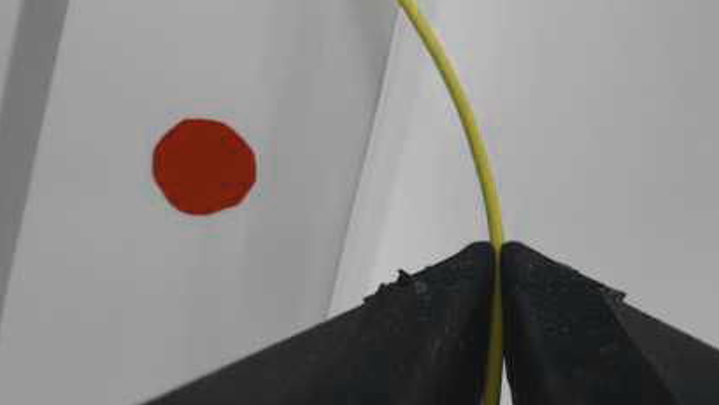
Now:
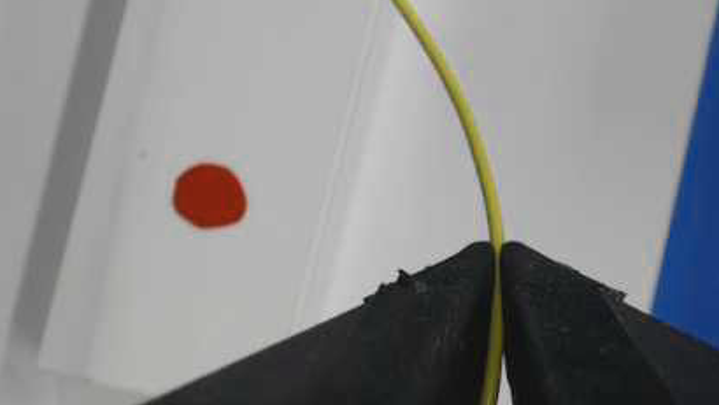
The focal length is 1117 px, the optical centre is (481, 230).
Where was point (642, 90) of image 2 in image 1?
[713, 294]
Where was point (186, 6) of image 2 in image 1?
[94, 252]
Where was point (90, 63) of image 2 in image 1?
out of view
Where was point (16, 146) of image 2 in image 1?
out of view
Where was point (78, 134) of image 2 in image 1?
out of view
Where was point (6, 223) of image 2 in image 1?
out of view
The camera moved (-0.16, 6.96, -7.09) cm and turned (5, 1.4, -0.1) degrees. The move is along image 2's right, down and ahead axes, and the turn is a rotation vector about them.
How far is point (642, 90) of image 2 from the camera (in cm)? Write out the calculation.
Same point in image 1: (713, 294)
Lens distortion: small
Corrected for the turn = (713, 294) rotated by (-5, -1.4, 0.1) degrees = (686, 392)
Disparity in y = 392 - 90 = 302 px
Pixels from centre = 392 - 230 = 162 px
Depth = (focal length * move down - pixels from centre * move ahead) / disparity = (1117 * 6.96 - 162 * (-7.09)) / 302 = (7774.32 - (-1148.58)) / 302 = 8922.9 / 302 = 29.5 cm
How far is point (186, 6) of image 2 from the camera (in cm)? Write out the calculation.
Same point in image 1: (94, 252)
Lens distortion: small
Corrected for the turn = (94, 252) rotated by (-5, -1.4, 0.1) degrees = (61, 350)
Disparity in y = 350 - 6 = 344 px
Pixels from centre = 350 - 230 = 120 px
Depth = (focal length * move down - pixels from centre * move ahead) / disparity = (1117 * 6.96 - 120 * (-7.09)) / 344 = (7774.32 - (-850.8)) / 344 = 8625.12 / 344 = 25.1 cm
